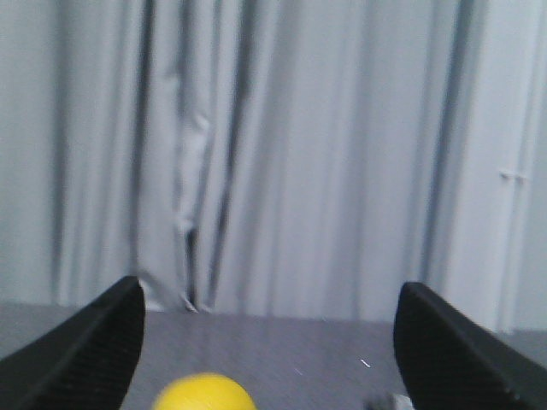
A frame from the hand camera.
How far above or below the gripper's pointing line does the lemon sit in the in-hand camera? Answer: Down: 182 mm.
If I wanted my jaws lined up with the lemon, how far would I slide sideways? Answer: Left: 50 mm.
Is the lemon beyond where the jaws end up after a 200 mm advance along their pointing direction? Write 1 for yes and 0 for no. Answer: 0
